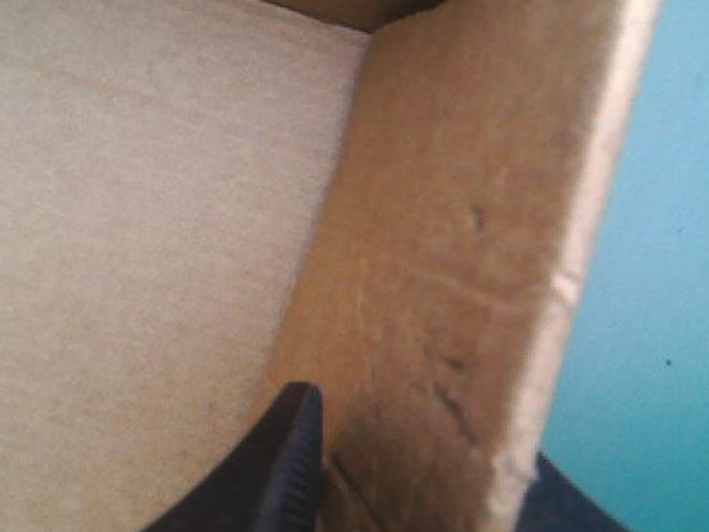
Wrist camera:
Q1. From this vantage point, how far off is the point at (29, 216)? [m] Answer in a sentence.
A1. It's 0.172 metres away.

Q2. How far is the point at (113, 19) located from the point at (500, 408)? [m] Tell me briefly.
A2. approx 0.137 metres

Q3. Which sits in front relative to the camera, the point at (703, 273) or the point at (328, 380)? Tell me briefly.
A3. The point at (328, 380), I think.

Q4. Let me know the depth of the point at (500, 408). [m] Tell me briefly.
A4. 0.080 metres or so.

